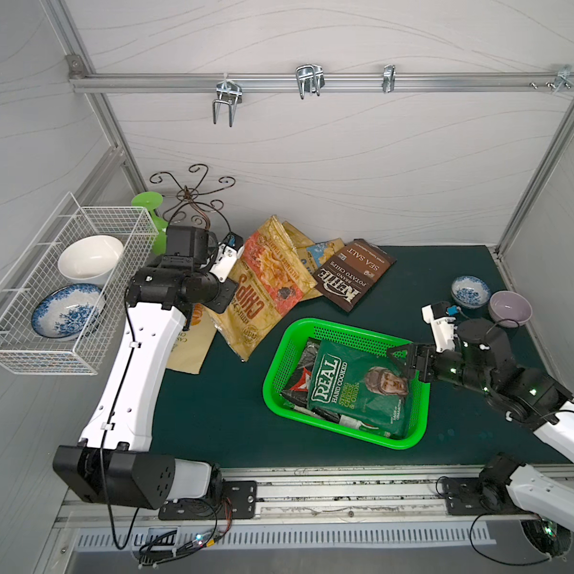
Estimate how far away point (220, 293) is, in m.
0.665
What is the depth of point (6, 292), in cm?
61.2
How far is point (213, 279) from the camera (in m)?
0.638
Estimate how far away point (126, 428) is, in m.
0.398
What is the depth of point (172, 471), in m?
0.465
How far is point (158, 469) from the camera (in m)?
0.428
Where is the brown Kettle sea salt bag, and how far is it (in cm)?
(348, 274), 113.9 cm
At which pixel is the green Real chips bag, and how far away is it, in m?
(368, 386), 0.873 m
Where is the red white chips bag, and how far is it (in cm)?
(189, 345), 98.4 cm
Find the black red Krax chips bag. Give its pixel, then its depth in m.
(298, 392), 0.871 m
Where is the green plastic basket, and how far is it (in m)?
(367, 383), 0.880 m
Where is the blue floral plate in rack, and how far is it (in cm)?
(66, 312), 66.2 cm
